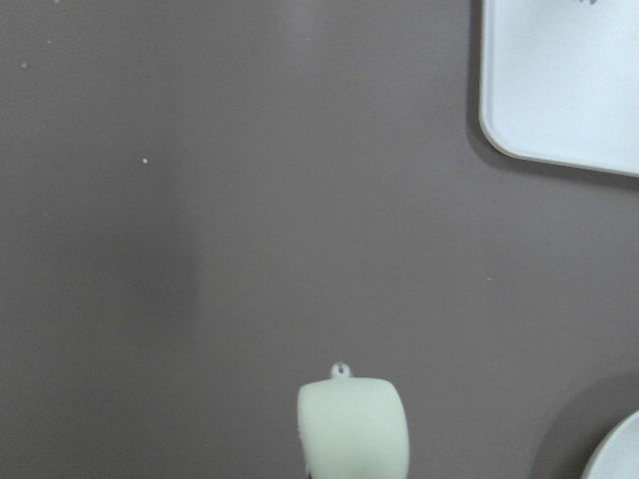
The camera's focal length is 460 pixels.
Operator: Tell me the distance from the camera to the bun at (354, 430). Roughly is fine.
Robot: 13 centimetres
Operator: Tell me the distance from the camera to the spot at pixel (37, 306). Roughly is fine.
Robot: 30 centimetres
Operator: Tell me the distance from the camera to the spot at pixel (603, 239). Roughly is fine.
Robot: 37 centimetres
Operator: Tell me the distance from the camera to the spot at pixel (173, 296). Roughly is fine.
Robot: 31 centimetres
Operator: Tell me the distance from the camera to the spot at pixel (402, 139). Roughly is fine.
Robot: 36 centimetres
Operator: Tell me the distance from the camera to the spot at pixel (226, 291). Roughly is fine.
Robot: 32 centimetres
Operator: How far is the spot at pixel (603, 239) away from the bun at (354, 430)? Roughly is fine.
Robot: 33 centimetres
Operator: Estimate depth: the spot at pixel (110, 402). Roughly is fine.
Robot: 29 centimetres
